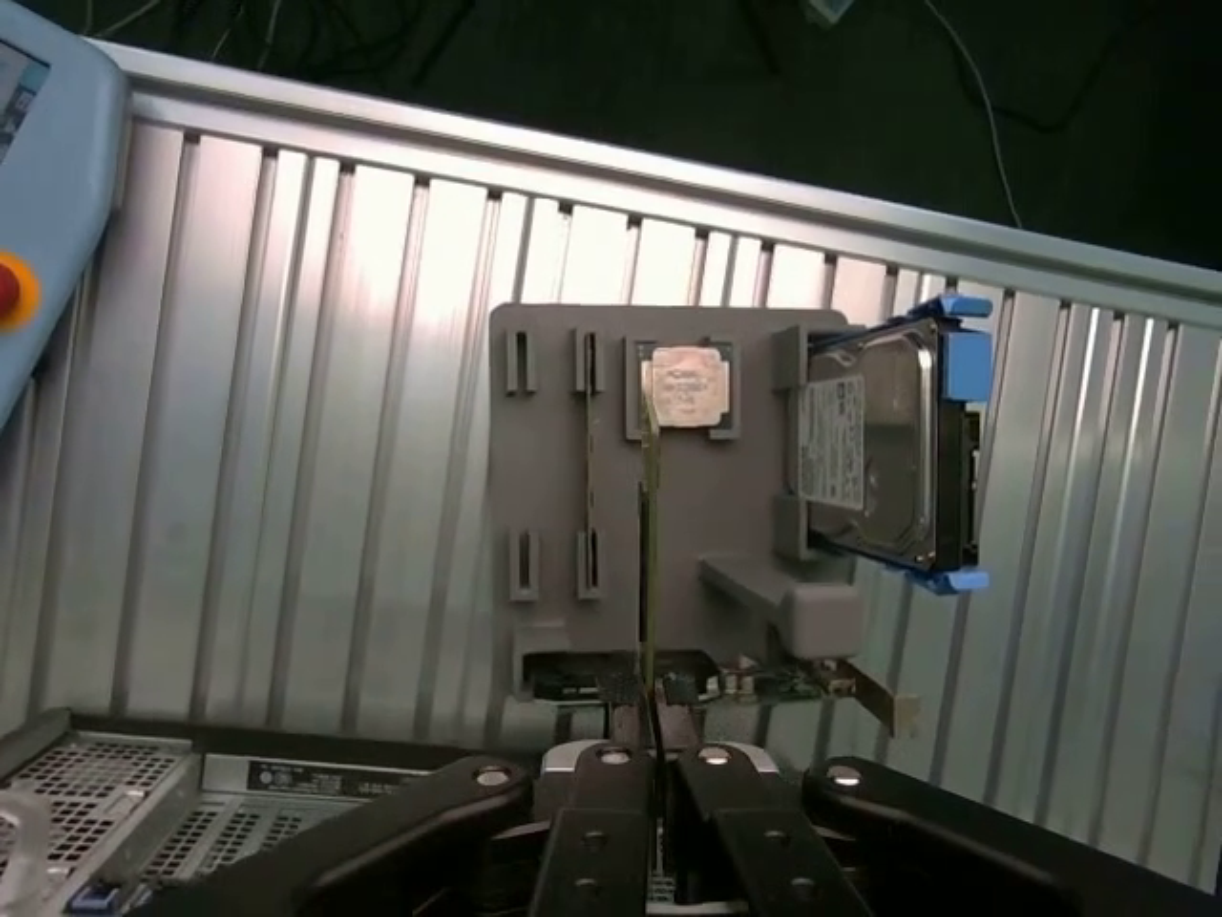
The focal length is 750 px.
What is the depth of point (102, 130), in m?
0.352
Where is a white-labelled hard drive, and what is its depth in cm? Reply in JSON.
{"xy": [869, 469], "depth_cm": 33.7}
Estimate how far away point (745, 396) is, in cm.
43.3
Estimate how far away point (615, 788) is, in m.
0.099
